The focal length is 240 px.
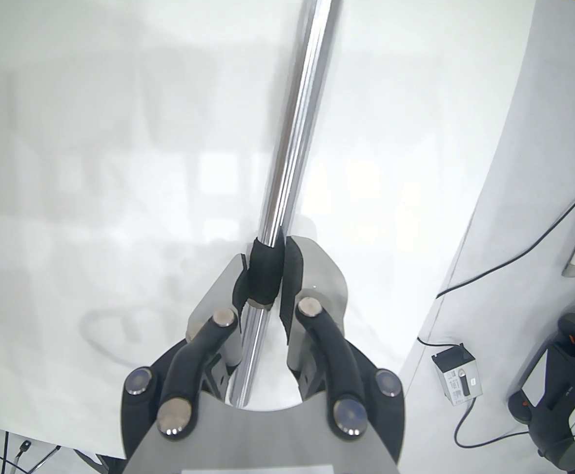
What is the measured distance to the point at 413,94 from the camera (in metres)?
0.123

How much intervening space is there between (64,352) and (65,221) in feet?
0.355

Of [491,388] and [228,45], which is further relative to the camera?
[491,388]

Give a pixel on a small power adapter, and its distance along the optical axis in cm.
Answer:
(456, 376), 87.0 cm

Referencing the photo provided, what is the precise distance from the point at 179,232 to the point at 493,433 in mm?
1713

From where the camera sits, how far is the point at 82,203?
0.132 meters

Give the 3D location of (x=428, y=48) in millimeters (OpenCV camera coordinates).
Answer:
(71, -95, 116)

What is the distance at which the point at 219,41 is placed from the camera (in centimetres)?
11.4

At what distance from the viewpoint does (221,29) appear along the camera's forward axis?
0.369 ft

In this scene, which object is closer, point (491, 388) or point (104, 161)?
point (104, 161)

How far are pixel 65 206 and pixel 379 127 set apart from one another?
18.9cm

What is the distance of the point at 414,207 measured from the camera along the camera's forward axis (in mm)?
141

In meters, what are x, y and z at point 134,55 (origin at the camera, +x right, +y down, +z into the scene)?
(-0.079, -0.094, 0.112)

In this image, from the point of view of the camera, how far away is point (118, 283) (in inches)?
5.88

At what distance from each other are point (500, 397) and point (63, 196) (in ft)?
5.167

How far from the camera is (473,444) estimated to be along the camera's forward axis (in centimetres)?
106.5

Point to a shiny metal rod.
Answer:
(299, 133)

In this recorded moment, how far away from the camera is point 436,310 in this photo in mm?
825

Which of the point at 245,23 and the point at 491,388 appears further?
the point at 491,388
